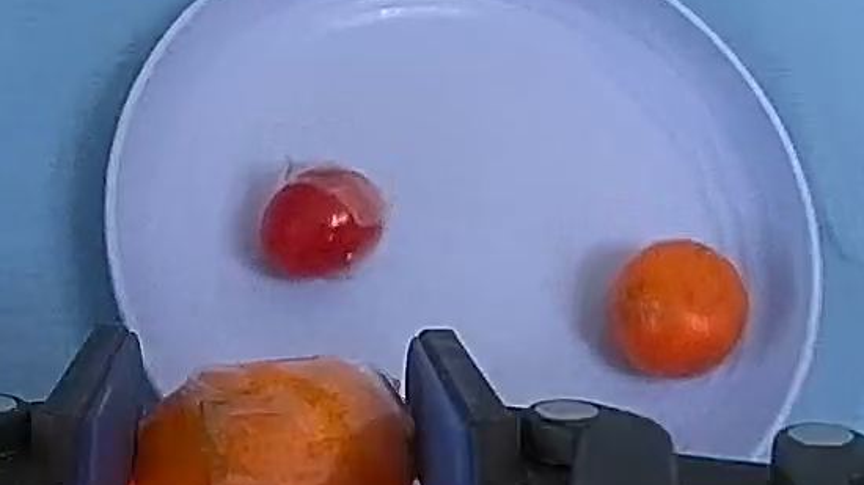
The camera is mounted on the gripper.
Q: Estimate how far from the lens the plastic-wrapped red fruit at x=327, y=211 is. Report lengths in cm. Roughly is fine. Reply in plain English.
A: The plastic-wrapped red fruit at x=327, y=211 is at a depth of 30 cm.
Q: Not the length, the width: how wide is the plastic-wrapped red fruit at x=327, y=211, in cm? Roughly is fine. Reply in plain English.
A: The span of the plastic-wrapped red fruit at x=327, y=211 from edge to edge is 3 cm.
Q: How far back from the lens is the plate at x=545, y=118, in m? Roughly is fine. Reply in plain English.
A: Along the camera's viewing axis, the plate at x=545, y=118 is 0.34 m out.
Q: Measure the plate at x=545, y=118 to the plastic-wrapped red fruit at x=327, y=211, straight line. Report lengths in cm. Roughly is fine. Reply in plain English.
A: The plate at x=545, y=118 and the plastic-wrapped red fruit at x=327, y=211 are 8 cm apart.
